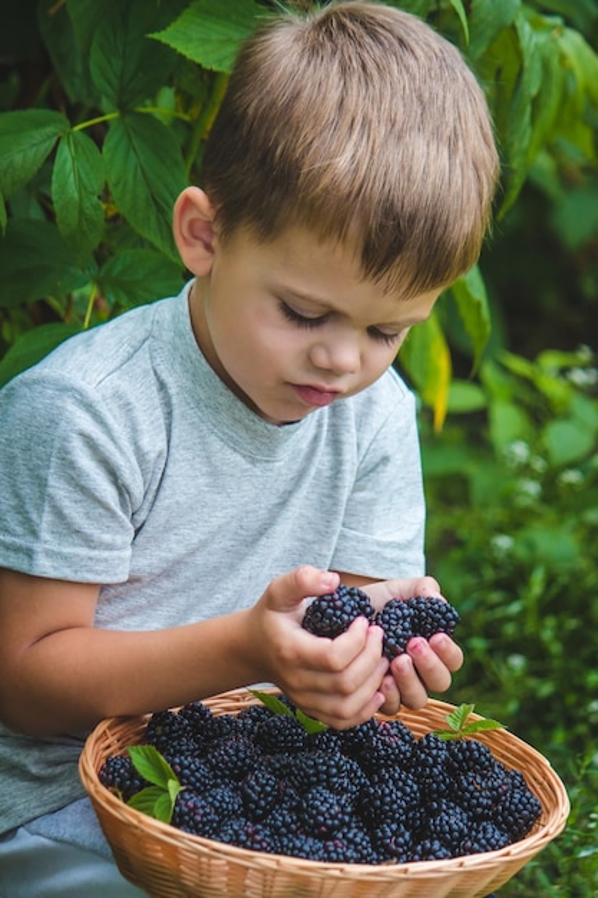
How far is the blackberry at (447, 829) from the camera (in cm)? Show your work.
Endpoints: (425, 818), (460, 849)
Real size ≈ 2.5 cm
Size in pixels = √((460 − 425)² + (849 − 818)²) = 47 px
Focal length ≈ 1990 px
Distance = focal length × real size / size in pixels = 1990 × 2.5 / 47 = 105.9 cm
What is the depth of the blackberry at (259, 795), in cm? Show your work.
Endpoints: (260, 769), (260, 821)
Real size ≈ 2.8 cm
Size in pixels = 821 − 769 = 52 px
Distance = focal length × real size / size in pixels = 1990 × 2.8 / 52 = 107.2 cm
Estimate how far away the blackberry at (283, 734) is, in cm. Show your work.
Endpoints: (255, 735), (306, 735)
Real size ≈ 3.0 cm
Size in pixels = 306 − 255 = 51 px
Distance = focal length × real size / size in pixels = 1990 × 3.0 / 51 = 117.1 cm
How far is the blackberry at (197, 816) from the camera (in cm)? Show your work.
Endpoints: (175, 806), (220, 825)
Real size ≈ 2.6 cm
Size in pixels = √((220 − 175)² + (825 − 806)²) = 49 px
Distance = focal length × real size / size in pixels = 1990 × 2.6 / 49 = 105.6 cm
